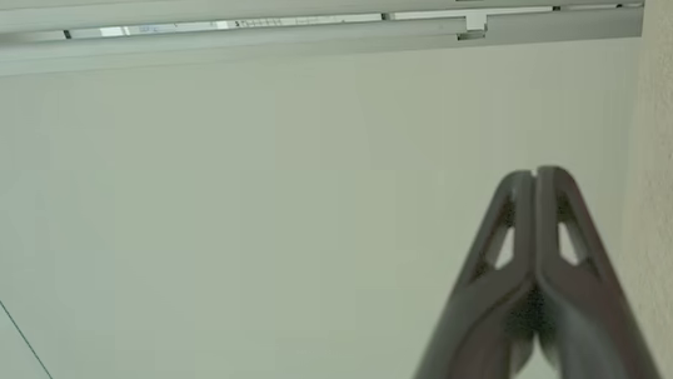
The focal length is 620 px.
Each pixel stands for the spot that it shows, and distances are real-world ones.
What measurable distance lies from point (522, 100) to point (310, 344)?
541 millimetres

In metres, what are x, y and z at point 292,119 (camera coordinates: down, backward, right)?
(-0.090, -0.838, -0.055)

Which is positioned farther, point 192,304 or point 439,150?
point 192,304

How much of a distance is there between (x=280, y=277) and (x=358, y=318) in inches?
5.60

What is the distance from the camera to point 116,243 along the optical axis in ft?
3.21

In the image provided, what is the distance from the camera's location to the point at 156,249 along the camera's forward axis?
98.4cm

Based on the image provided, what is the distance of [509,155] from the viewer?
2.745 ft

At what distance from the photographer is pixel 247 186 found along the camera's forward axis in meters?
0.91

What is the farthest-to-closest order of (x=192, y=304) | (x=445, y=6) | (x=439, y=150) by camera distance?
(x=192, y=304), (x=439, y=150), (x=445, y=6)

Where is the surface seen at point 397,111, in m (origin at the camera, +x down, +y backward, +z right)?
(-0.101, -0.819, 0.077)

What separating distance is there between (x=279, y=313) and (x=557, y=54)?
587mm

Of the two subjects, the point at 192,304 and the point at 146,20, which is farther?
the point at 192,304

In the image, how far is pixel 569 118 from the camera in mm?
794

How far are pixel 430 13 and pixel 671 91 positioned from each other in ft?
1.47

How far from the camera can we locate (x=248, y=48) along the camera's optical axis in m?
0.79

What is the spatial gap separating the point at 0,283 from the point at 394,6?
0.71 meters

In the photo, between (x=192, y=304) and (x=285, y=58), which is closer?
(x=285, y=58)

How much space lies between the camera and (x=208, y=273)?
100.2cm

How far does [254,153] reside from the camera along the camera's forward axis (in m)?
0.87

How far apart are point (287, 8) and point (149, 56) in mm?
174

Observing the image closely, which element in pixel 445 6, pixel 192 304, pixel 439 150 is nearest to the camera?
pixel 445 6

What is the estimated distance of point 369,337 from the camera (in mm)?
1058

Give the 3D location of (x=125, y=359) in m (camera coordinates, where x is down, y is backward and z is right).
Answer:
(0.265, -1.119, -0.318)
